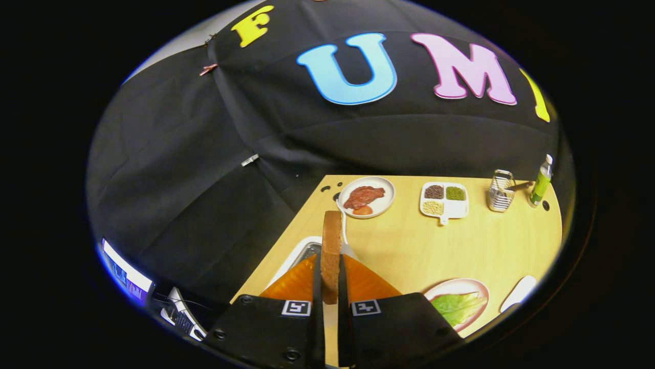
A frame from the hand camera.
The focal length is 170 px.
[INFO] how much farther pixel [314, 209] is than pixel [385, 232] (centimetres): 20.2
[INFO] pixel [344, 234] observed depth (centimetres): 50.2
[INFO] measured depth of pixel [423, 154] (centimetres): 55.4
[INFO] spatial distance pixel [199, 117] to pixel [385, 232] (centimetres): 97.5
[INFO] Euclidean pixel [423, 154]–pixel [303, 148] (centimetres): 54.6
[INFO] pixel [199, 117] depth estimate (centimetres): 54.7
